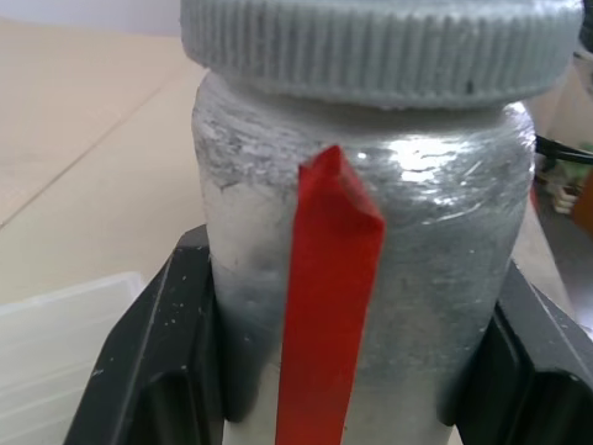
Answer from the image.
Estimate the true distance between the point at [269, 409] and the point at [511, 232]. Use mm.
42 mm
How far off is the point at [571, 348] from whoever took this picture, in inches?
2.5 in
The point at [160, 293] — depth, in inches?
2.7 in
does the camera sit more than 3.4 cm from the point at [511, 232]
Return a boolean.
True
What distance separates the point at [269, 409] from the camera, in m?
0.072 m
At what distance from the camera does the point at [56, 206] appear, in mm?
355 mm
